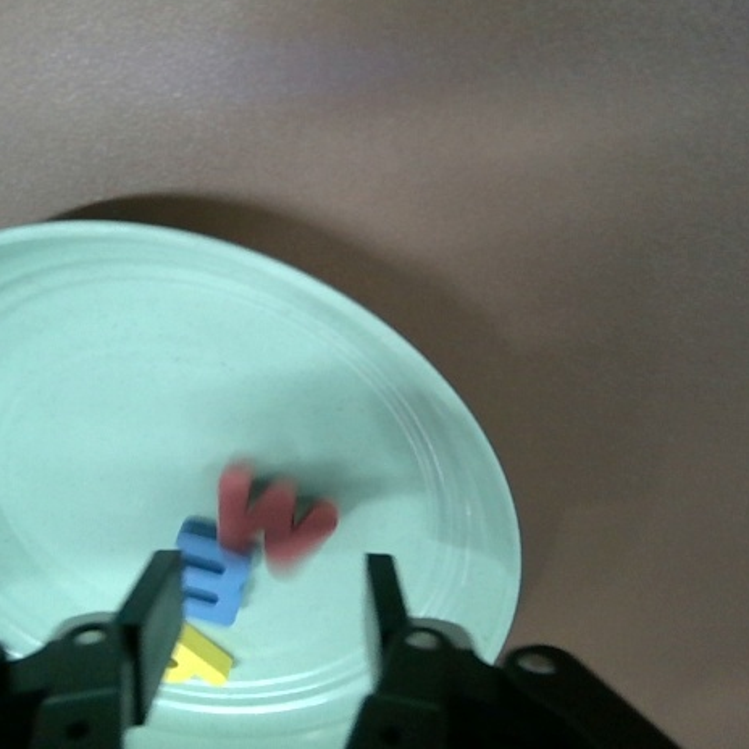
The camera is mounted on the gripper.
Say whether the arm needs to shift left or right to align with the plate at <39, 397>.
left
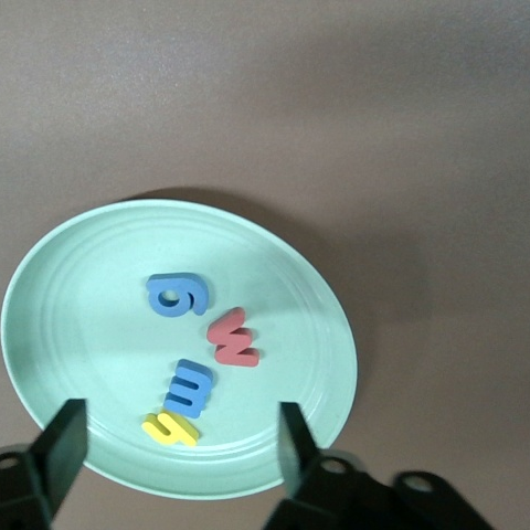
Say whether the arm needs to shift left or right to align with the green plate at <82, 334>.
left
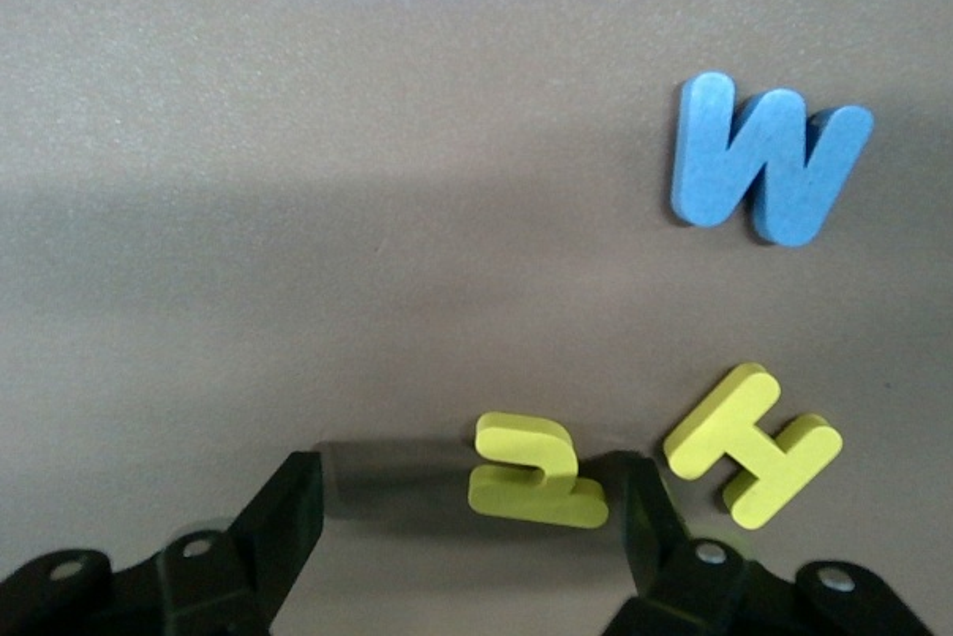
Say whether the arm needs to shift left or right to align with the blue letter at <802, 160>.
right
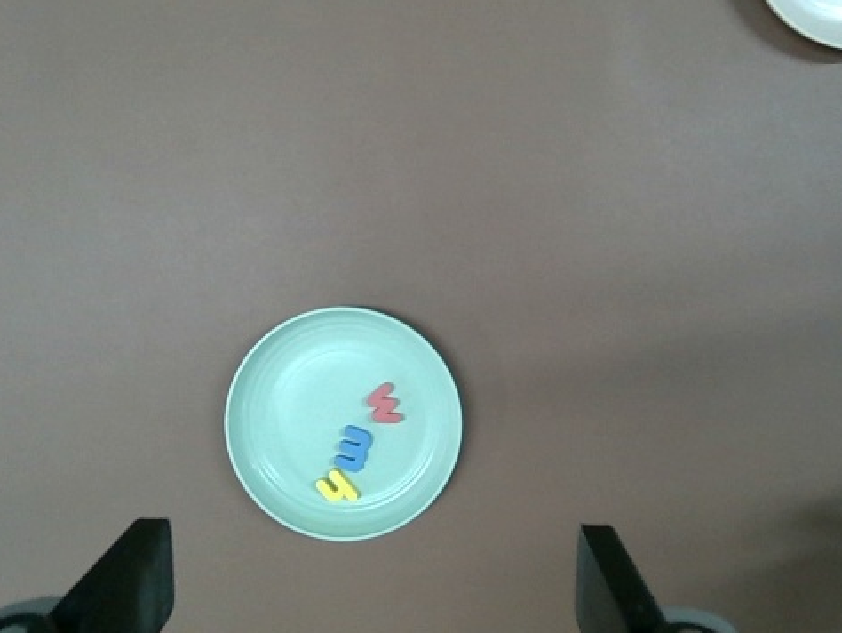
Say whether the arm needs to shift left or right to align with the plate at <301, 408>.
left
